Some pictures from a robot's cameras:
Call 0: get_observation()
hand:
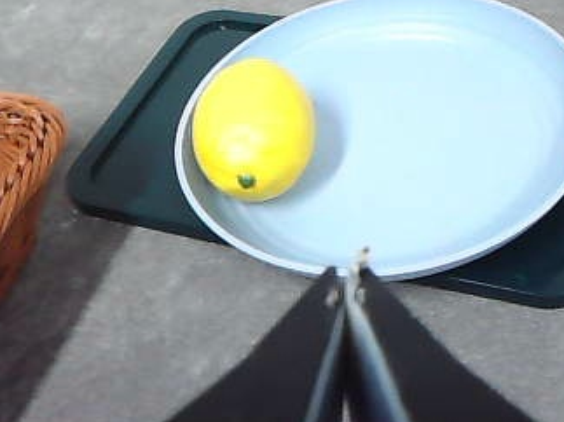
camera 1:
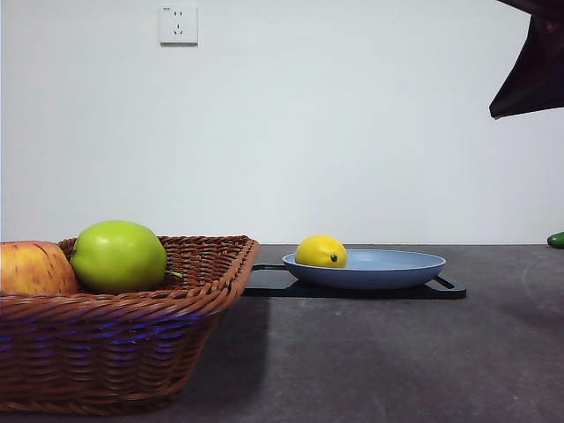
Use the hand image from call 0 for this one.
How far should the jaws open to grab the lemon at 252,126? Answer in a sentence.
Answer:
I'd estimate 0.059 metres.
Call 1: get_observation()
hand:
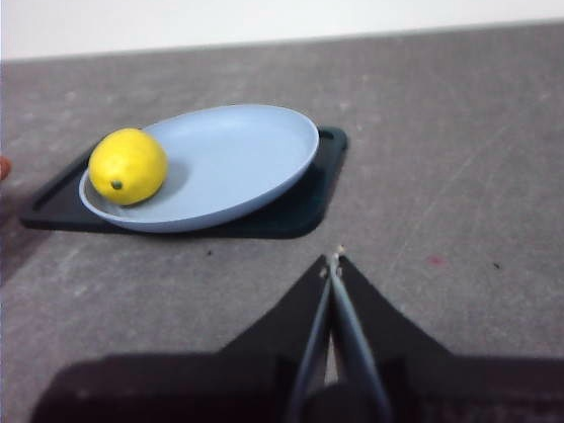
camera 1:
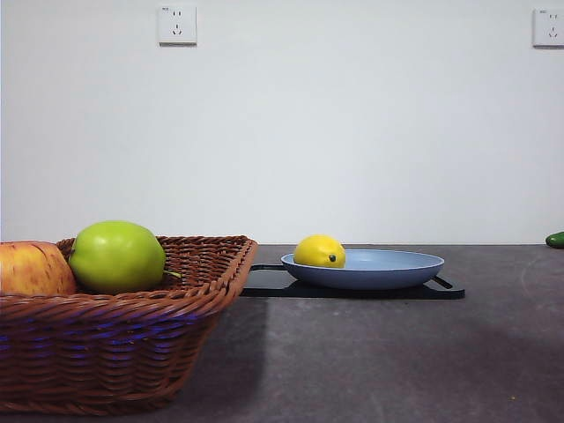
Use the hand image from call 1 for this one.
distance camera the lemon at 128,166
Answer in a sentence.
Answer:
It's about 0.348 metres away.
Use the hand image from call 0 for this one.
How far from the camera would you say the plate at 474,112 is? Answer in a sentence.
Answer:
Its depth is about 0.390 metres.
